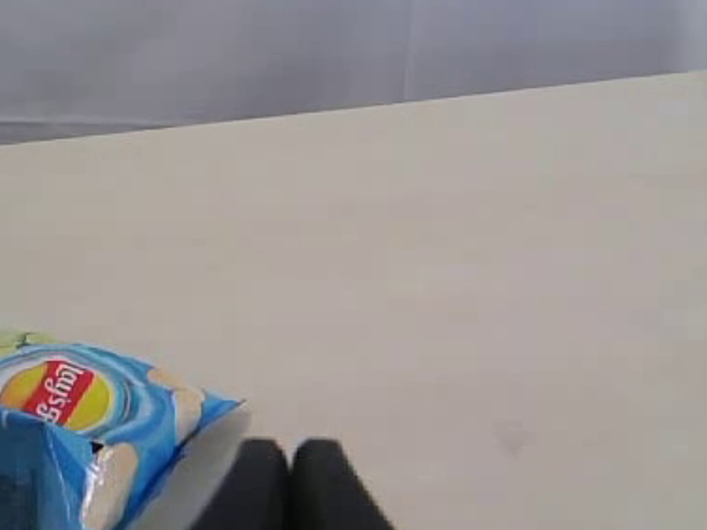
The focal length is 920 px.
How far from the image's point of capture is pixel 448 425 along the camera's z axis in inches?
15.22

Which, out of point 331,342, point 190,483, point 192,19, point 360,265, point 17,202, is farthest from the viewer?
point 192,19

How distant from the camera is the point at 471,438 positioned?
1.246 feet

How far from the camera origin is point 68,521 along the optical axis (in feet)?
0.933

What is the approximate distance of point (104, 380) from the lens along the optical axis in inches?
13.68

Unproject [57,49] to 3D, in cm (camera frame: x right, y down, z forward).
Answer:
(-25.2, -18.3, 77.2)

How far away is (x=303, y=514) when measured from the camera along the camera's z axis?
9.5cm

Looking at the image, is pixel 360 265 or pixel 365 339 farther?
pixel 360 265

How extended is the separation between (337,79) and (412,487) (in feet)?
1.648

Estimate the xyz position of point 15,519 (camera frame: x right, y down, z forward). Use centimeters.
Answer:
(-12.2, 9.2, 32.6)

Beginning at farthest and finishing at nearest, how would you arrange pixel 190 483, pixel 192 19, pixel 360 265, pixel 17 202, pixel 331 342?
1. pixel 192 19
2. pixel 17 202
3. pixel 360 265
4. pixel 331 342
5. pixel 190 483

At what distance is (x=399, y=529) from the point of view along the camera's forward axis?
342mm

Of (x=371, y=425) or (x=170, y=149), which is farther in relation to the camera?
(x=170, y=149)

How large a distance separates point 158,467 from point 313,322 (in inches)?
5.65

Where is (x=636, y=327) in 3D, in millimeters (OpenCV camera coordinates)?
(127, 29, 434)

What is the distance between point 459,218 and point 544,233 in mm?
47

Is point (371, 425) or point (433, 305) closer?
point (371, 425)

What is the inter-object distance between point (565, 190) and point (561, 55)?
28.7 centimetres

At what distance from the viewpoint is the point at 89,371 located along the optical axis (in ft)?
1.150

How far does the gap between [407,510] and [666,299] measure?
0.583 ft

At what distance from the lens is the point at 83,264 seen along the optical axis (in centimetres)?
51.6

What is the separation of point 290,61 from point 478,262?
363mm

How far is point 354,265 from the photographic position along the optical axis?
1.619 feet
